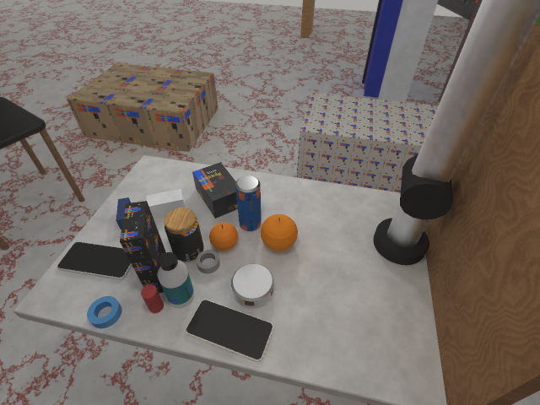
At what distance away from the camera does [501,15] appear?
15.16 inches

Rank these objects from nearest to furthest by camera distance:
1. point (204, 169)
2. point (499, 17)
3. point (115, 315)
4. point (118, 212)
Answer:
point (499, 17) → point (115, 315) → point (118, 212) → point (204, 169)

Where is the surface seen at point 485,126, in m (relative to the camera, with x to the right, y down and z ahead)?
(0.357, -0.126, 0.536)

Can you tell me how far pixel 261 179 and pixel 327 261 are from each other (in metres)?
0.313

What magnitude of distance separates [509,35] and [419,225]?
13.87 inches

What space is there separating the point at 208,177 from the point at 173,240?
0.217 meters

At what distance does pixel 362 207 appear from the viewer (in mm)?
826

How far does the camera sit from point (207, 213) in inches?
31.81

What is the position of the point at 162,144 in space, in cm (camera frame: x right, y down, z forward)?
(-66.6, -35.8, 200.4)

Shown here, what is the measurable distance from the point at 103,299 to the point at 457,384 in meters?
0.625

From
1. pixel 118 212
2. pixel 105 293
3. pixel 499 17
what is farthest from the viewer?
pixel 118 212

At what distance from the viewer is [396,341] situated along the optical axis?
586mm

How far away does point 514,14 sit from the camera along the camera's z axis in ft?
1.243

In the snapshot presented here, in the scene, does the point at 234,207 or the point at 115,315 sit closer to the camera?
the point at 115,315

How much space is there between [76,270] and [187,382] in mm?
626

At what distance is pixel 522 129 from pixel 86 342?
1.388 metres

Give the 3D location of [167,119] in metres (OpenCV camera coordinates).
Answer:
(-0.589, -0.478, 1.860)

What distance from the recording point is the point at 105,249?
0.719 metres

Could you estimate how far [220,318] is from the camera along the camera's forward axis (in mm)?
607

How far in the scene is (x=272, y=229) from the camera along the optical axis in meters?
0.681

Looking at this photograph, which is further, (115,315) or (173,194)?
(173,194)

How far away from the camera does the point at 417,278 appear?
0.679m
